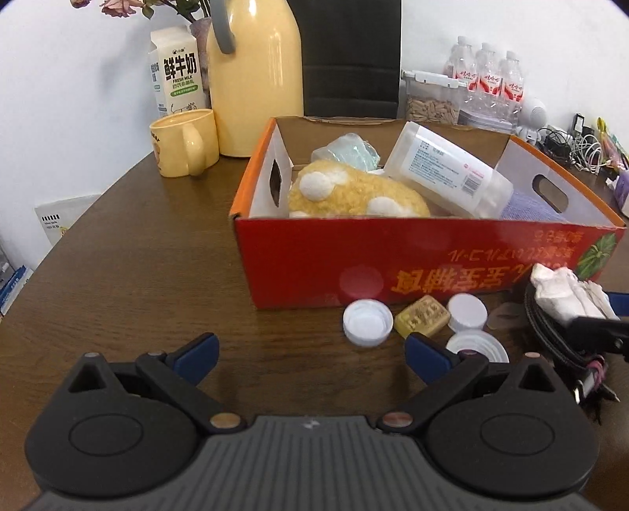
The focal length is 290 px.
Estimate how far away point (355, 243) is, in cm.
14.8
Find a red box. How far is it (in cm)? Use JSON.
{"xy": [295, 261], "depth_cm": 15.7}
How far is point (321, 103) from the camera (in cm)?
46.9
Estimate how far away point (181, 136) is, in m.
0.321
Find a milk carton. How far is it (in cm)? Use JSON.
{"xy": [175, 66], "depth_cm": 36.6}
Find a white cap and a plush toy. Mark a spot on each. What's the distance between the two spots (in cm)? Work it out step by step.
White cap: pixel (368, 320), depth ≈ 16.8 cm
Plush toy: pixel (326, 188), depth ≈ 18.1 cm
Offset across the image ≈ 8.3 cm
Depth offset = 18.1 - 16.8 = 1.3 cm
Straight-line distance = √(offset across the image² + depth offset²) = √(8.3² + 1.3²) = 8.4 cm
